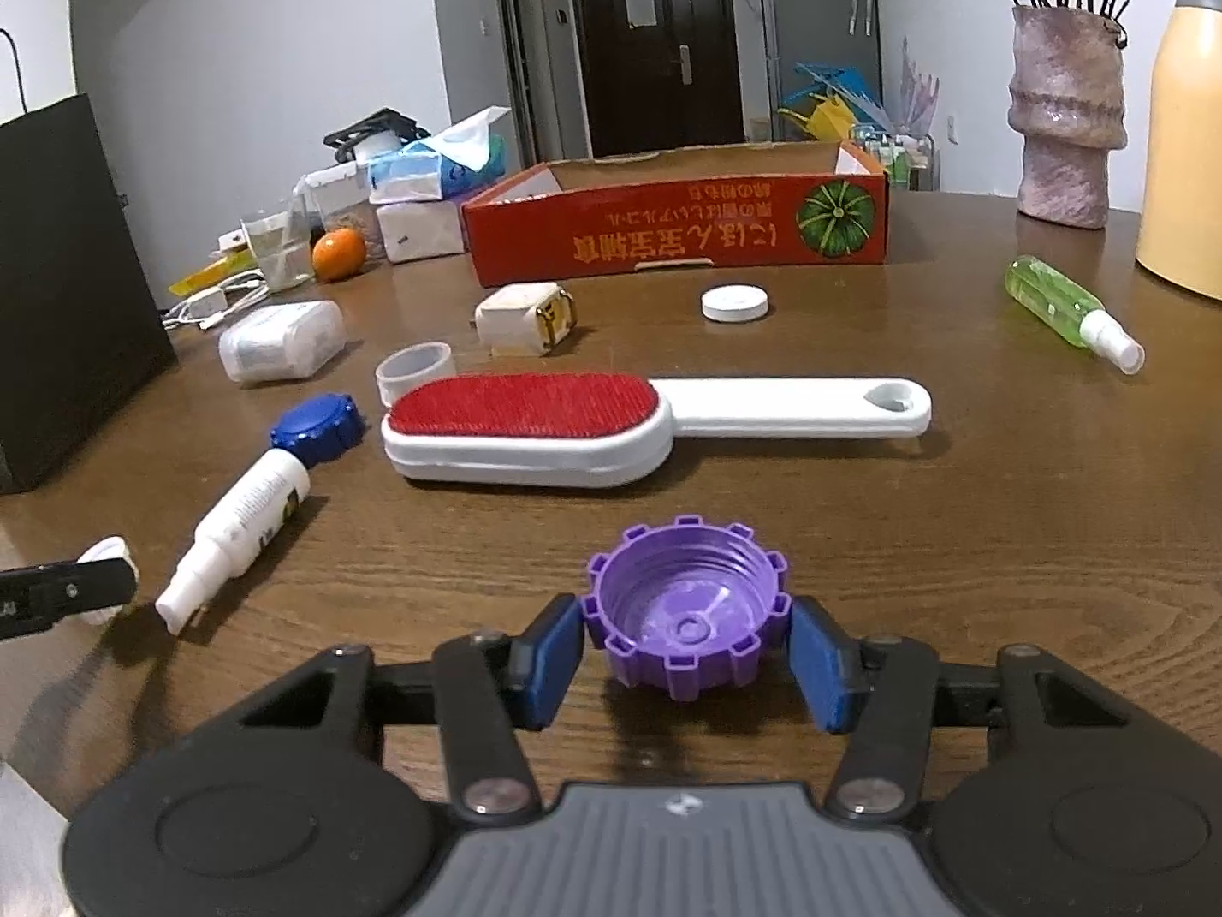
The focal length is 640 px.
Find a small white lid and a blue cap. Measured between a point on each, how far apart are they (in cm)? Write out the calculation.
Small white lid: pixel (729, 302), depth ≈ 37.7 cm
Blue cap: pixel (325, 425), depth ≈ 28.8 cm
Difference in the image plane ≈ 22.4 cm
Depth difference = 37.7 - 28.8 = 8.9 cm
Total distance = √(difference in the image plane² + depth difference²) = √(22.4² + 8.9²) = 24.1 cm
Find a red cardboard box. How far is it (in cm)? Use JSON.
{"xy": [786, 202], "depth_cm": 42.9}
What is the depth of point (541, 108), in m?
3.635
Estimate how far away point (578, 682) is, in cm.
16.9
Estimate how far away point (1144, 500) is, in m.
0.208
